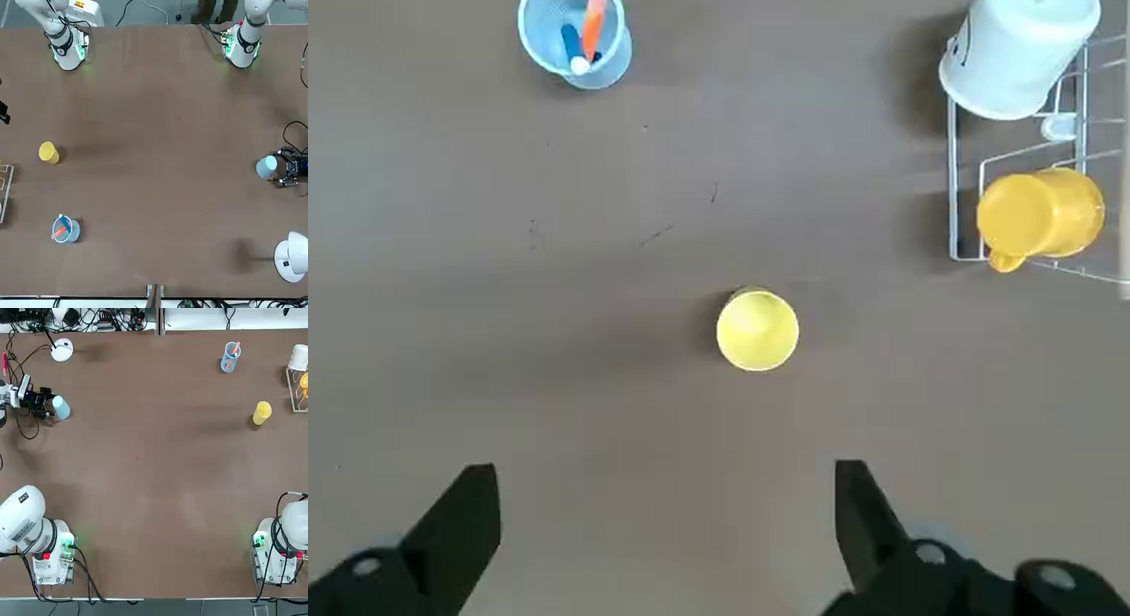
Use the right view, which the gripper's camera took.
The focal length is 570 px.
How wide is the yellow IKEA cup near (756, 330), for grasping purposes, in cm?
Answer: About 7.9 centimetres.
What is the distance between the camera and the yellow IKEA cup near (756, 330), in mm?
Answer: 543 millimetres, roughly.
